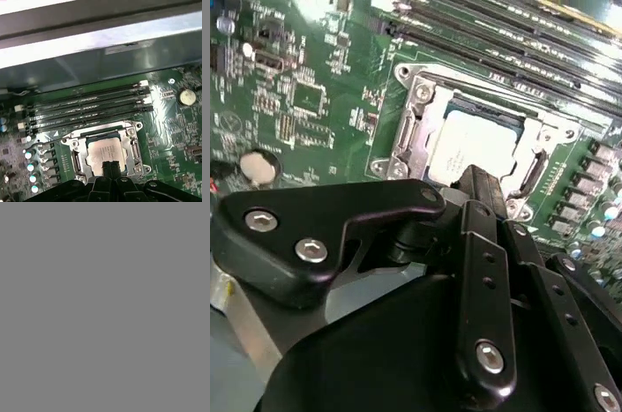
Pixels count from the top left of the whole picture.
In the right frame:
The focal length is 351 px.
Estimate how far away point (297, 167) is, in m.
0.208
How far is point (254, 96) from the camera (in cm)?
18.7
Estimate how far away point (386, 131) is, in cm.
19.5
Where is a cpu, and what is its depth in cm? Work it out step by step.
Position in the image: (467, 150)
Edges: (435, 141), (511, 167)
Apparent size = √((511 − 435)² + (167 − 141)²) = 80 px
Real size ≈ 4.5 cm
Distance from the camera = focal length × real size ÷ apparent size = 351 × 4.5 ÷ 80 = 19.7 cm
